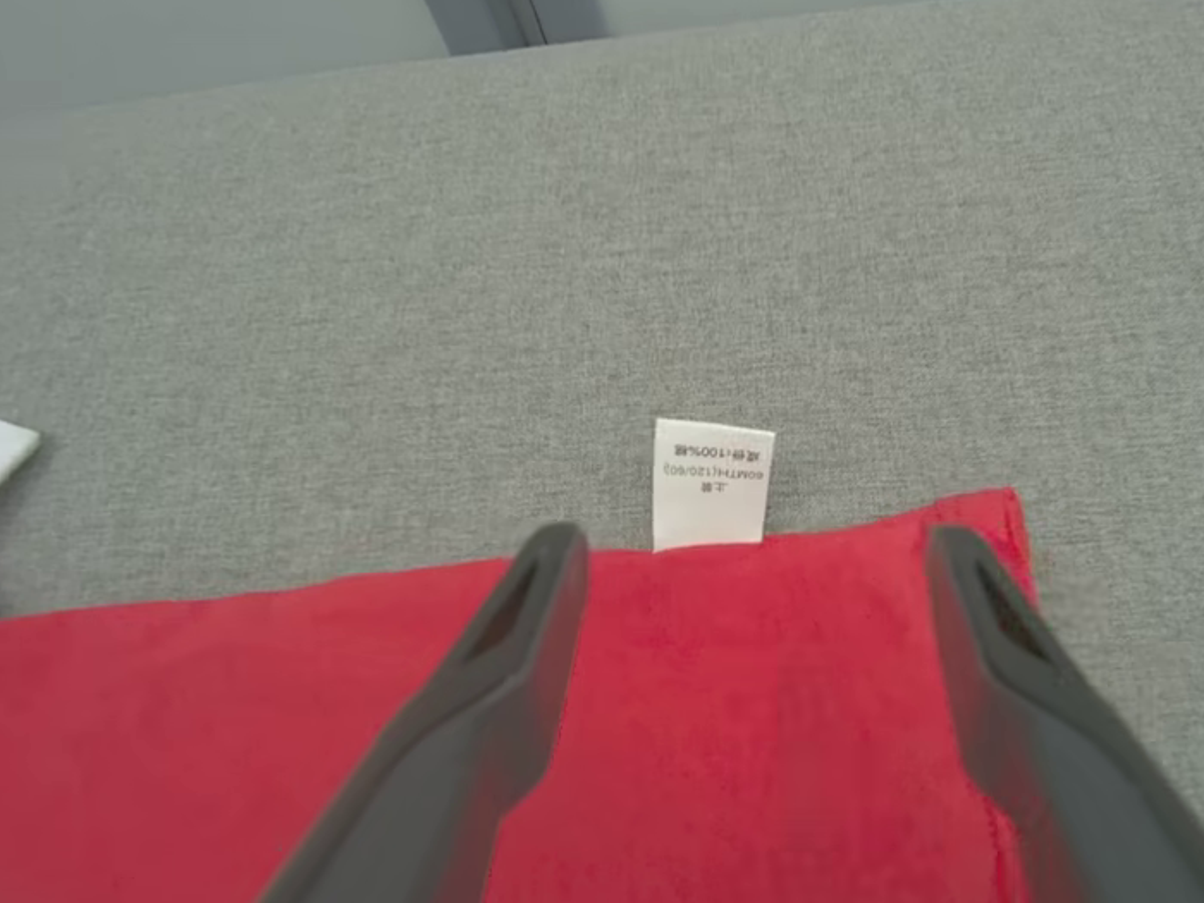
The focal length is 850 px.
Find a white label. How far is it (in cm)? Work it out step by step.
Location: (712, 484)
Edge pixels: (709, 545), (715, 424)
Apparent size = √((715 - 709)² + (545 - 424)²) = 121 px
Real size ≈ 2.8 cm
Depth = focal length × real size / apparent size = 850 × 2.8 / 121 = 19.7 cm
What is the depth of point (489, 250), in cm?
24.1
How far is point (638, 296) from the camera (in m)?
0.230
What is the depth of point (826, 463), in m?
0.208
